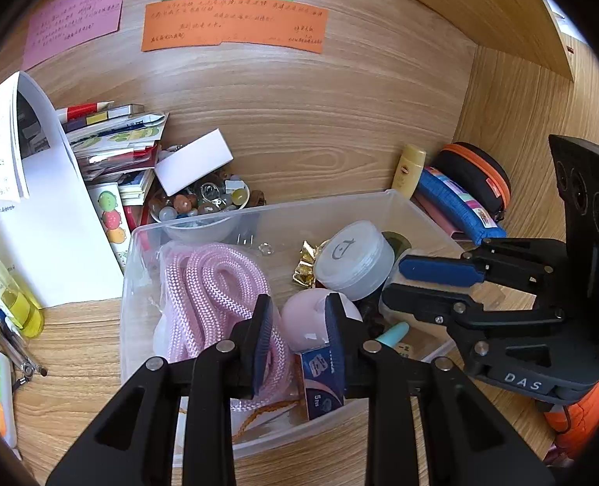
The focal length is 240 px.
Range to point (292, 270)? 9.3 inches
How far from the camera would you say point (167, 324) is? 4.5 inches
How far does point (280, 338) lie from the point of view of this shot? 5.0 inches
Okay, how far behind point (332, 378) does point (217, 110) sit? 4.2 inches
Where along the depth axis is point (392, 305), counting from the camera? 5.2 inches
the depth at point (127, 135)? 5.4 inches
